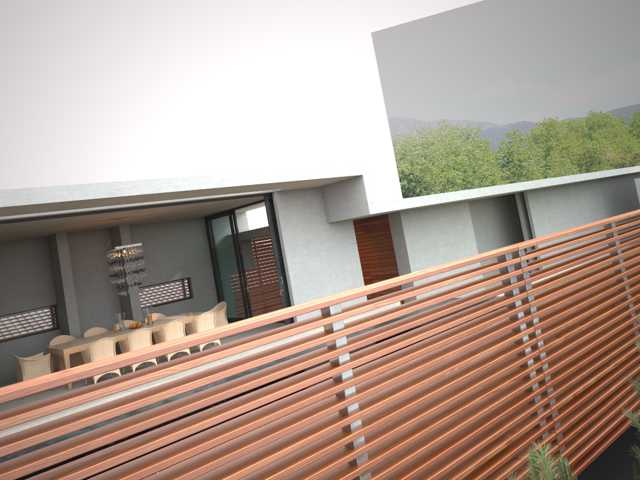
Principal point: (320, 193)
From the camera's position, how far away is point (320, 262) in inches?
525

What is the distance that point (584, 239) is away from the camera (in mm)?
4813

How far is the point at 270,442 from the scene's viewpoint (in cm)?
250

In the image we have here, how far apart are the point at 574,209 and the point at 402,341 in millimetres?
21470

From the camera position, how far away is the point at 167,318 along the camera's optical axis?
43.1 feet

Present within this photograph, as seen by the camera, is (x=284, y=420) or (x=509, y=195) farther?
(x=509, y=195)

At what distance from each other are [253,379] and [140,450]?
577 millimetres

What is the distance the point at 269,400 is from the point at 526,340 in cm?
230

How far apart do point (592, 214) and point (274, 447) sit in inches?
932

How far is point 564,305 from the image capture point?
15.2ft

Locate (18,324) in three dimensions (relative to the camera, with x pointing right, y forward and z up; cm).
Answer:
(-731, 1339, -316)

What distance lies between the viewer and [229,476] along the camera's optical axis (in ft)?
7.70

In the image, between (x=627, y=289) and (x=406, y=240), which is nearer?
(x=627, y=289)

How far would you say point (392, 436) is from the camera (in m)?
2.98

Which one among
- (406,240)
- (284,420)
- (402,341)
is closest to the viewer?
(284,420)

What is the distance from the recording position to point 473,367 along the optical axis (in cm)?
361

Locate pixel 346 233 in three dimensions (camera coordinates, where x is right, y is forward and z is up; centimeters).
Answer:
(68, 1404, -101)

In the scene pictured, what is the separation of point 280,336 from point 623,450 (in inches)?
245

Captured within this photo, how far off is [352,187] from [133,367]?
6.04 metres

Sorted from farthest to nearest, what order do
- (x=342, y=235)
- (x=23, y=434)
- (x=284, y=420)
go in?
(x=342, y=235) > (x=284, y=420) > (x=23, y=434)

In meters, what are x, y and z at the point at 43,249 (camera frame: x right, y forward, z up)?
(-6.96, 13.89, -1.39)

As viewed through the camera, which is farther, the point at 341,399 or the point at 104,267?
the point at 104,267

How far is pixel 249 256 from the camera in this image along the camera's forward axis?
17.7 metres
